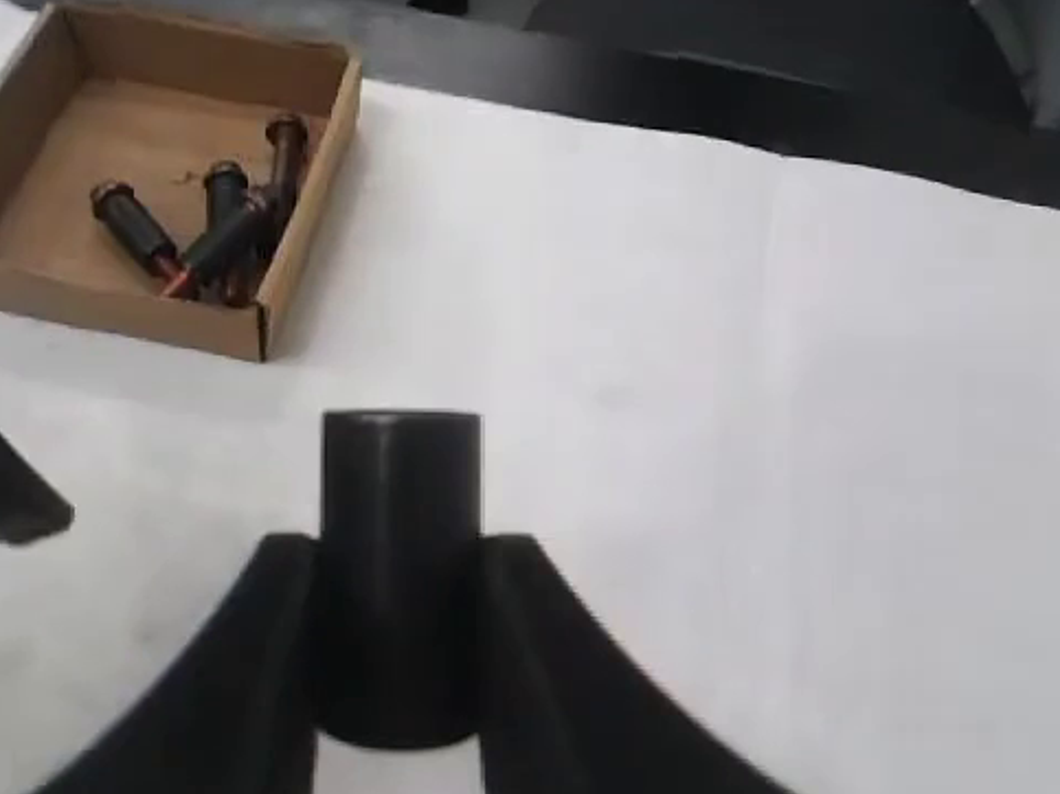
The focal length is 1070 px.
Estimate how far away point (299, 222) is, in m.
0.439
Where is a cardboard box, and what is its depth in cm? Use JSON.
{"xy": [93, 297], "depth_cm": 43.3}
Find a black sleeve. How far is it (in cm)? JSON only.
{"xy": [398, 474], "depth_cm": 11.0}
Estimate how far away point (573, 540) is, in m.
0.403
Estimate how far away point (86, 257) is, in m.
0.477
